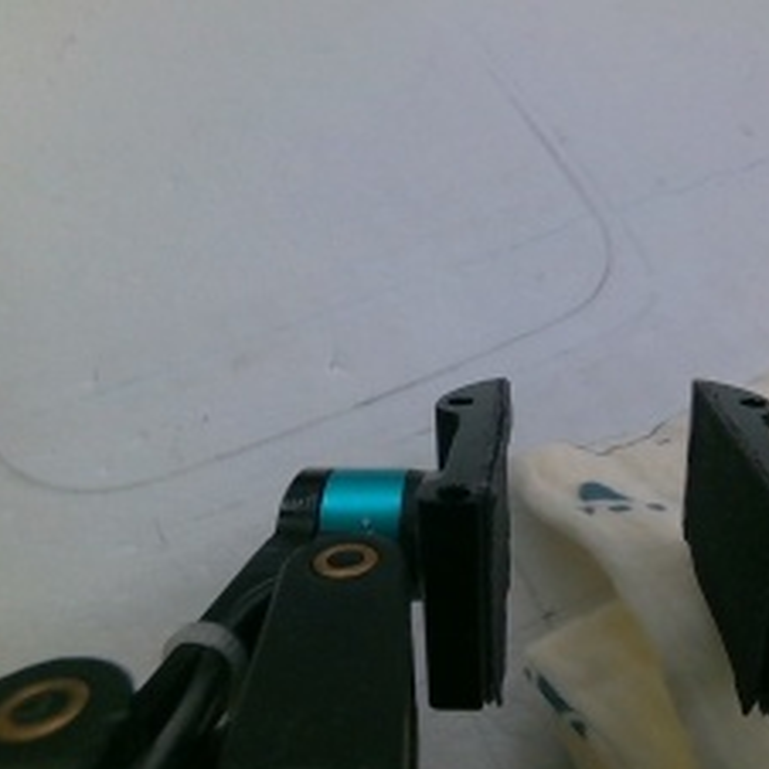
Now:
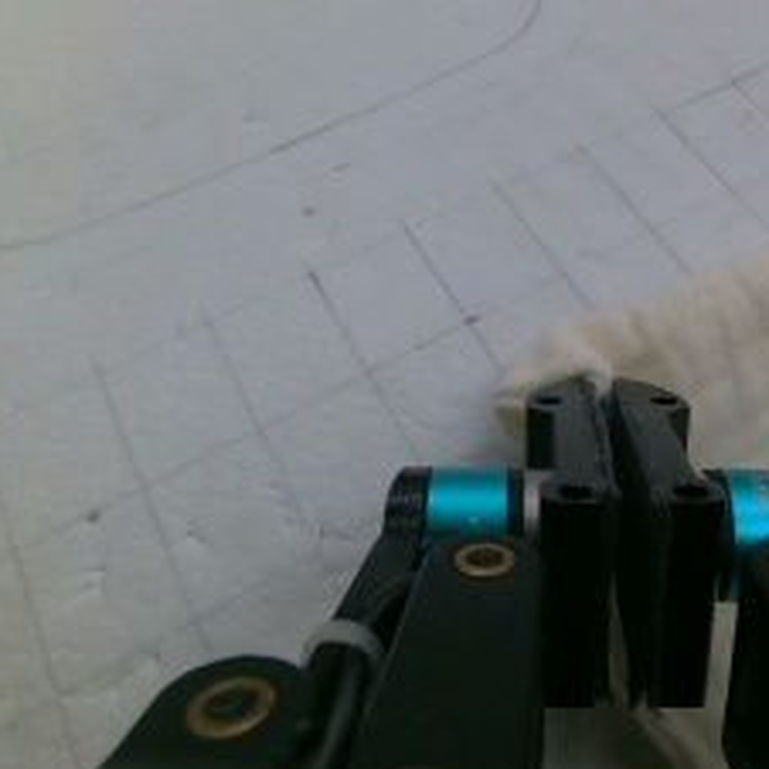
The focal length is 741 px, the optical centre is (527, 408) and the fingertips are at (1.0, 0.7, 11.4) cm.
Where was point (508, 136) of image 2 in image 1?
[580, 411]
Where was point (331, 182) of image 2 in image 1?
[412, 447]
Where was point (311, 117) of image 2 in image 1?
[394, 370]
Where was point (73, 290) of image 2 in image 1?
[160, 549]
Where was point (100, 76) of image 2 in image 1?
[190, 301]
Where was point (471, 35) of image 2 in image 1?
[546, 295]
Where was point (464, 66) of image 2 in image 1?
[540, 328]
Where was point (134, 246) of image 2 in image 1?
[221, 503]
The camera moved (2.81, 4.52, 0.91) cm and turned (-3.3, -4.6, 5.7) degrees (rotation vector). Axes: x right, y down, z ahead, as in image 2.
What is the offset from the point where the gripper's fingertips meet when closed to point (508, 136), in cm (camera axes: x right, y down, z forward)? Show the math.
In image 1: (580, 411)
Lens distortion: small
Corrected for the turn = (580, 411) rotated by (3.3, 4.6, -5.7) degrees = (638, 360)
Disparity in y = 360 - 136 = 224 px
Pixels from centre = 360 - 408 = -48 px
Depth = (focal length * move down - pixels from centre * move ahead) / disparity = (741 * 4.52 - (-48) * 0.91) / 224 = (3349.32 - (-43.68)) / 224 = 3393 / 224 = 15.1 cm
Right of the camera = (x - centre x) * depth / focal length = (508 - 527) * 15.1 / 741 = -0.4 cm
Down from the camera = (y - centre y) * depth / focal length = (136 - 408) * 15.1 / 741 = -5.5 cm
From the fingertips = (right, down, depth) - fingertips = (-0.4, -5.5, 15.1) - (1.0, 0.7, 11.4) = (-1.4, -6.2, 3.7) cm
If I closed now, would that point be between the fingertips? no
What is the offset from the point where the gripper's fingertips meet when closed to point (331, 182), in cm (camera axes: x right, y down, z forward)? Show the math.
In image 1: (412, 447)
Lens distortion: small
Corrected for the turn = (412, 447) rotated by (3.3, 4.6, -5.7) degrees = (475, 412)
Disparity in y = 412 - 182 = 230 px
Pixels from centre = 412 - 408 = 4 px
Depth = (focal length * move down - pixels from centre * move ahead) / disparity = (741 * 4.52 - 4 * 0.91) / 230 = (3349.32 - 3.64) / 230 = 3345.68 / 230 = 14.5 cm
Right of the camera = (x - centre x) * depth / focal length = (331 - 527) * 14.5 / 741 = -3.8 cm
Down from the camera = (y - centre y) * depth / focal length = (182 - 408) * 14.5 / 741 = -4.4 cm
From the fingertips = (right, down, depth) - fingertips = (-3.8, -4.4, 14.5) - (1.0, 0.7, 11.4) = (-4.8, -5.1, 3.1) cm
If I closed now, would that point be between the fingertips? no
